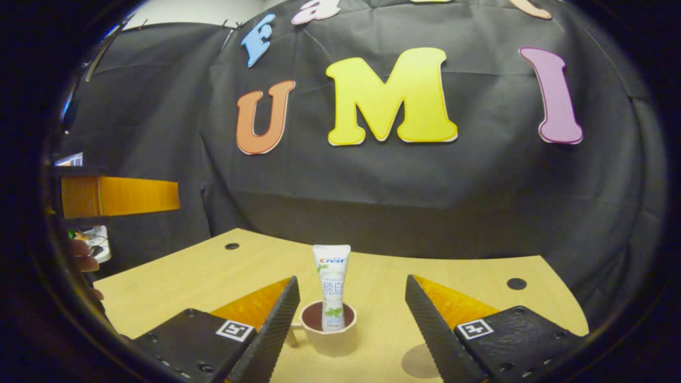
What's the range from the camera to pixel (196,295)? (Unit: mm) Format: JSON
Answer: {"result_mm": 355}
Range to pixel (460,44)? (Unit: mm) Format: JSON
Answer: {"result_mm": 350}
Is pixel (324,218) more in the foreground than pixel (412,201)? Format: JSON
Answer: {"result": false}
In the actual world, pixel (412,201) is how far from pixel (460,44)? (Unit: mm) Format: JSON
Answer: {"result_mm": 514}
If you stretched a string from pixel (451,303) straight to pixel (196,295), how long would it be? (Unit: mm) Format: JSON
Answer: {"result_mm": 536}
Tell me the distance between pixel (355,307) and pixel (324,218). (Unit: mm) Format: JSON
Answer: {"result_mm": 328}
